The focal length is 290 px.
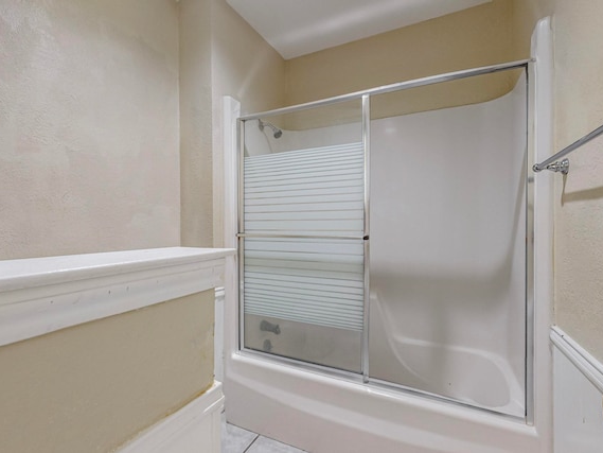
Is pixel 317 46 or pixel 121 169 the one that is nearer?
pixel 121 169

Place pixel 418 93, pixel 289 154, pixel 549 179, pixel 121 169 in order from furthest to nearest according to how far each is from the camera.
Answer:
1. pixel 418 93
2. pixel 289 154
3. pixel 121 169
4. pixel 549 179

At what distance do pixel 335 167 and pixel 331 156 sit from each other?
7 cm

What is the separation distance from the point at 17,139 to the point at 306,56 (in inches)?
78.0

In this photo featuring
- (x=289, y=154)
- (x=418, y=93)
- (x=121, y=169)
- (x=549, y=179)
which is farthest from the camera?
(x=418, y=93)

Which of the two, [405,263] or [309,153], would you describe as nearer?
[309,153]

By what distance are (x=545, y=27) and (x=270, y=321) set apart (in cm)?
188

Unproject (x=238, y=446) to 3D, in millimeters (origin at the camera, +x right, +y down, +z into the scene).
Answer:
(-329, 1155, 1510)

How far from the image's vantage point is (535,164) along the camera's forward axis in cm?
112

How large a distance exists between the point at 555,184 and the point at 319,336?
131 centimetres

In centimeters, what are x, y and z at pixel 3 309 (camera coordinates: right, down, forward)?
(-36, 10, 35)

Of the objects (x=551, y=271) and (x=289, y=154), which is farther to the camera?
(x=289, y=154)

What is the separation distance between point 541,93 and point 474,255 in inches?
42.7

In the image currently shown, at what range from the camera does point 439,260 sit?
6.64 feet

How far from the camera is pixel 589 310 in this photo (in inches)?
33.2

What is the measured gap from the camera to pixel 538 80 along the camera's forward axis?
1130 mm

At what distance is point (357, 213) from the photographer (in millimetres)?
1505

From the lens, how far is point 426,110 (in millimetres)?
2043

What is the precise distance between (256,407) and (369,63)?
7.86ft

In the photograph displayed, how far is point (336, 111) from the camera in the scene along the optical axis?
1.79 meters

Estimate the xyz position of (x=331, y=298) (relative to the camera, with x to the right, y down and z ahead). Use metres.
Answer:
(0.16, 0.39, 1.55)

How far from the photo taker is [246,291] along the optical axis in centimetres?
179

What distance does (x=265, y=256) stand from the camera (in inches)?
69.1
